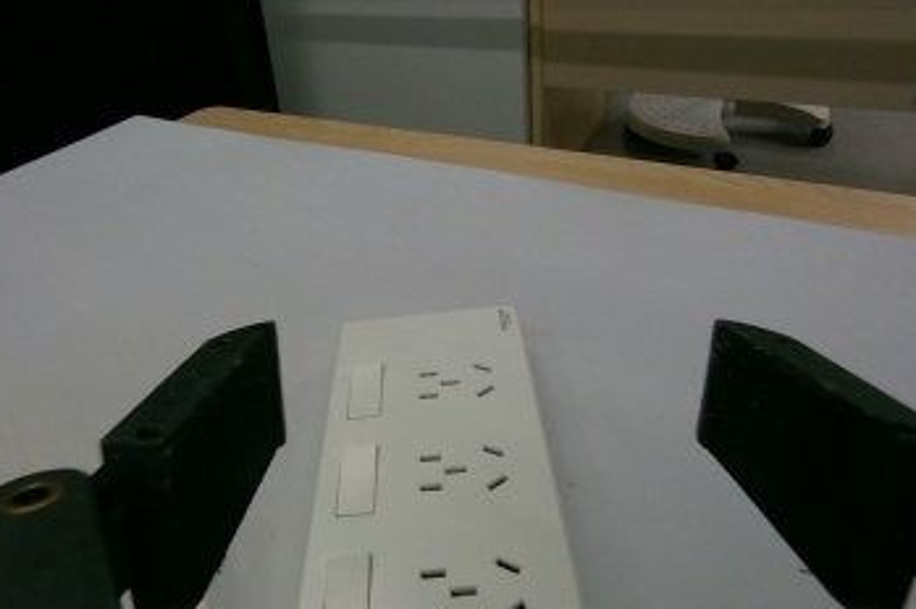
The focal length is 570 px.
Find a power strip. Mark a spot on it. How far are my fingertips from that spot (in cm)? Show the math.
Where the fingertips would meet: at (487, 347), depth ≈ 11.2 cm
Power strip: at (437, 544), depth ≈ 18.3 cm
Forward = object depth - fingertip depth = 18.3 - 11.2 = 7.1 cm
Right of the fingertips ≈ -1.1 cm
Down from the fingertips ≈ 6.8 cm
Total distance = sqrt(forward^2 + right^2 + down^2) = sqrt(7.1^2 + (-1.1)^2 + 6.8^2) = 9.9 cm
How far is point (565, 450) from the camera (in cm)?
23.6
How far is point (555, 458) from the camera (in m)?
0.234
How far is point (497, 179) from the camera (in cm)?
43.2
